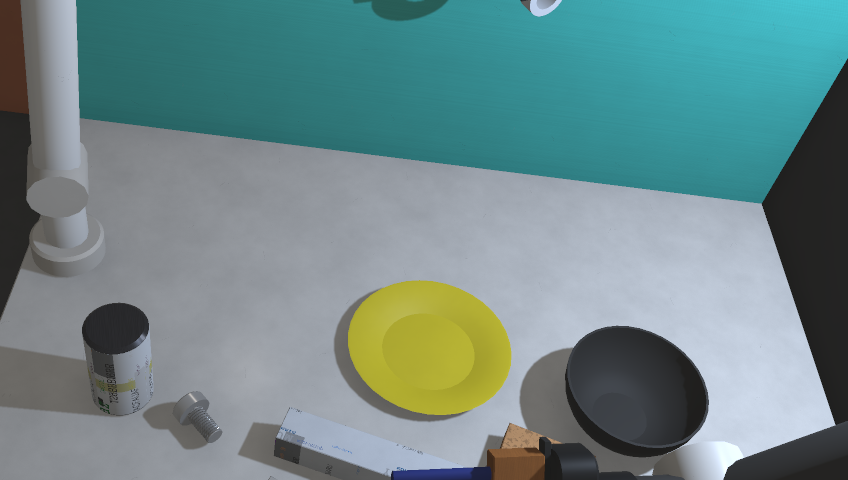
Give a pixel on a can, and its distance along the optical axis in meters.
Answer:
(118,358), 0.974 meters

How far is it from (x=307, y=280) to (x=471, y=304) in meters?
0.21

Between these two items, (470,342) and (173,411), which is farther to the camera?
(470,342)

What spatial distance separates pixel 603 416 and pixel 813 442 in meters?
0.41

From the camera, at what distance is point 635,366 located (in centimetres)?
118.6

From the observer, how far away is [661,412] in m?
1.16

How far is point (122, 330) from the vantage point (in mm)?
983

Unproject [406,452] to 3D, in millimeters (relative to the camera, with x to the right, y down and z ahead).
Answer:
(-19, 229, 1035)

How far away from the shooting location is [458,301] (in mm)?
1226

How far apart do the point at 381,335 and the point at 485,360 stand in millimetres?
131

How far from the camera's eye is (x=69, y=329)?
1118mm

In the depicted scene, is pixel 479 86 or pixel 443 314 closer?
pixel 443 314

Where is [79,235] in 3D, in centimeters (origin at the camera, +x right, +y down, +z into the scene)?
(-41.2, -0.5, 115.0)

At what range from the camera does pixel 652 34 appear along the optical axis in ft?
4.11

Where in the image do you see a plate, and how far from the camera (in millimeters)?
[429,347], 1181 millimeters

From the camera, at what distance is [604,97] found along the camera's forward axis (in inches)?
52.29

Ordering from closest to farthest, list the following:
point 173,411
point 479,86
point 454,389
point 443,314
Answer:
1. point 173,411
2. point 454,389
3. point 443,314
4. point 479,86

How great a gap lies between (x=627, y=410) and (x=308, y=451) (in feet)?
1.30

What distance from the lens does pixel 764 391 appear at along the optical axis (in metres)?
1.23
